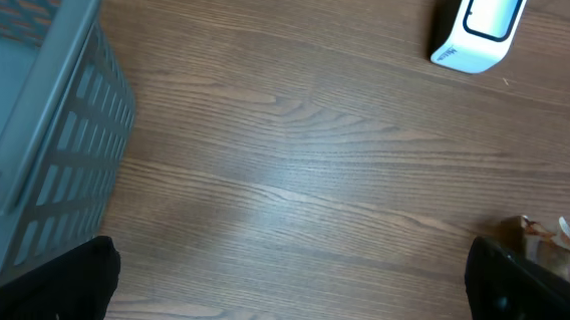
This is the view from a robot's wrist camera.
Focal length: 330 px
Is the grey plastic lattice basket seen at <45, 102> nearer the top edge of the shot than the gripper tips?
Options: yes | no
yes

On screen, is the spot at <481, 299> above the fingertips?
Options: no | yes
no

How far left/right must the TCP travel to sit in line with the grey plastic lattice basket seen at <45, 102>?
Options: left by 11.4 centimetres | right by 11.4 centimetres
left by 11.4 centimetres

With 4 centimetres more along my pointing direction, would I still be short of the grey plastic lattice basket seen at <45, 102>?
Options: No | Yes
Yes

